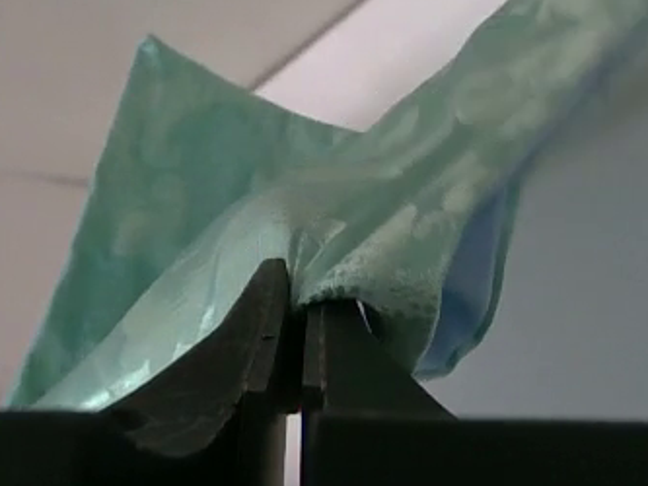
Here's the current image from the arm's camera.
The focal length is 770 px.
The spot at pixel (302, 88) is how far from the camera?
73.8 cm
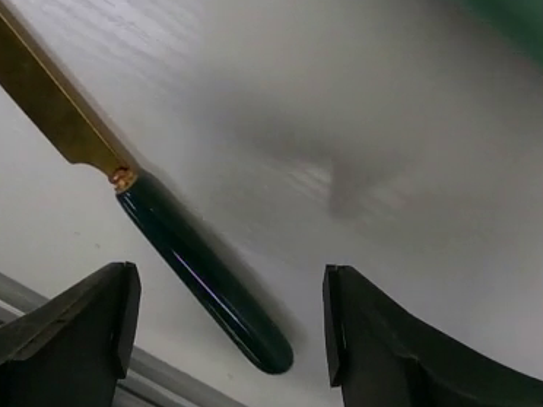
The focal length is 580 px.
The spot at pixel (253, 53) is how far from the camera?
14.0 cm
